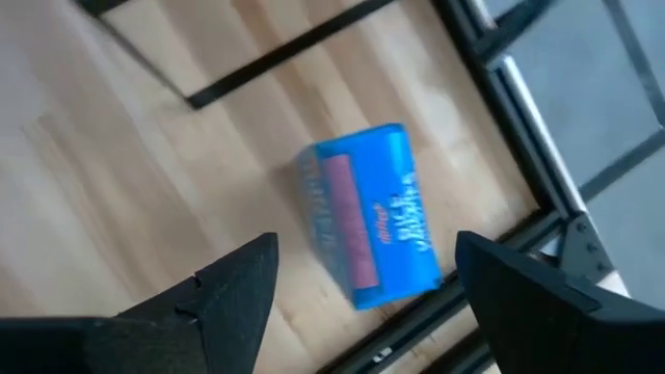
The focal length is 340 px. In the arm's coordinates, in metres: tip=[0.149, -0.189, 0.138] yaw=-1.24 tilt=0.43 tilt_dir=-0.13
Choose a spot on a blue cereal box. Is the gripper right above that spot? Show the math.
Blue cereal box: at (375, 212)
Going straight down, the gripper lands at: (353, 235)
Offset right in the picture ≈ 0.008 m
Offset up in the picture ≈ 0.009 m
Picture right, in the arm's axes = (cos(yaw), sin(yaw)) = (cos(-1.24), sin(-1.24)) = (0.325, -0.946)
Picture up, in the arm's axes = (-sin(yaw), cos(yaw)) = (0.946, 0.325)
Move = offset right × picture right + offset up × picture up = 0.008 × (0.325, -0.946) + 0.009 × (0.946, 0.325) = (0.011, -0.005) m
Goal = tip + move = (0.149, -0.189) + (0.011, -0.005) = (0.160, -0.194) m
Distance to move = √(0.011² + (-0.005)²) = 0.012 m
Lined up (within 0.02 m)? 0.012 < 0.02, so yes
